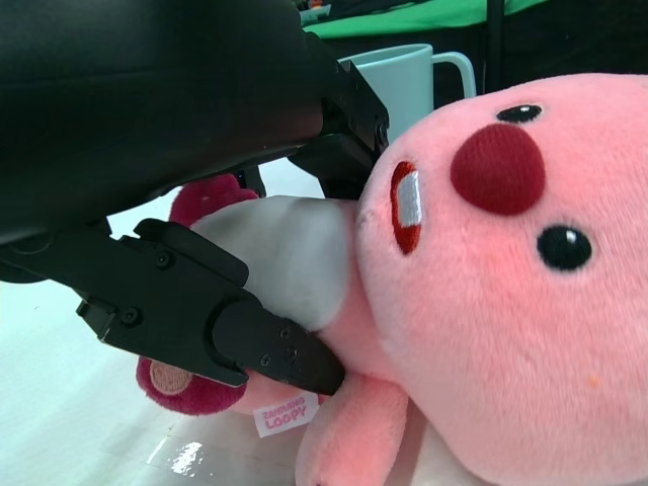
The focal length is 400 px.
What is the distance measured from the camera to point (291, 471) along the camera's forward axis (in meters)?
0.128

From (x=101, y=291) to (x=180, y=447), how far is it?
0.095 meters

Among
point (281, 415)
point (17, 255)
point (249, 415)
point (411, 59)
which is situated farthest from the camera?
point (411, 59)

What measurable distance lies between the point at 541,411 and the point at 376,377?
0.047 metres

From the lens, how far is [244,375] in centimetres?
9.4

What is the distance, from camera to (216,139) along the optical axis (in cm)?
7.2

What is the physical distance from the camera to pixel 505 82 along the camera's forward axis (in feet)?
2.591

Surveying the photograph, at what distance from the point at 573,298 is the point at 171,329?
0.078 metres

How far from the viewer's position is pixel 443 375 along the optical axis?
0.086 metres

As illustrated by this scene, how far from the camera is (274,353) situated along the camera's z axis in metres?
0.096

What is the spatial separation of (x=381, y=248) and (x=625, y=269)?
4.6 cm

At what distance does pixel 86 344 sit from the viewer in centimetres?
20.4

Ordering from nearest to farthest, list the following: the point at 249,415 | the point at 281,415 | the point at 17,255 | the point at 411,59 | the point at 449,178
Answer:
the point at 17,255 → the point at 449,178 → the point at 281,415 → the point at 249,415 → the point at 411,59

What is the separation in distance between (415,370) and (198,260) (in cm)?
5.5

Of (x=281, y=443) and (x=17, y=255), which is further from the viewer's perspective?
(x=281, y=443)

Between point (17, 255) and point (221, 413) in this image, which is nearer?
point (17, 255)

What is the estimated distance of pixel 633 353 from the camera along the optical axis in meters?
0.069

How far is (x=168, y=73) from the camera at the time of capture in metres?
0.064

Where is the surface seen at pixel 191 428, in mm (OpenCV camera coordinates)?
(-51, 69, 149)

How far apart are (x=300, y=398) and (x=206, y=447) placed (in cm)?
4.4

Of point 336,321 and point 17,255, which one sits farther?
point 336,321

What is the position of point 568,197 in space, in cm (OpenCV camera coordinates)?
(4.5, -0.9, 7.6)

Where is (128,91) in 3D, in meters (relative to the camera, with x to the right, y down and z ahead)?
(-0.030, -0.023, 0.060)
